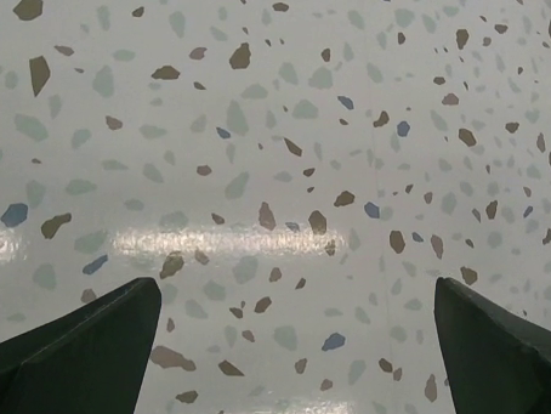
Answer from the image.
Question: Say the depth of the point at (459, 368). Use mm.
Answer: 118 millimeters.

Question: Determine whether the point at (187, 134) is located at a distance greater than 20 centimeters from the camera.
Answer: Yes.

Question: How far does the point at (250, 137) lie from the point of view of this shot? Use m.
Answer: 0.353 meters.

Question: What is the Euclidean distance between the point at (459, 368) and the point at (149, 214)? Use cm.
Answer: 24.2 centimeters.

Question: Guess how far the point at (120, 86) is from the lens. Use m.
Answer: 0.329 meters.

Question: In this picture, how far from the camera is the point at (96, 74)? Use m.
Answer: 0.325 meters.

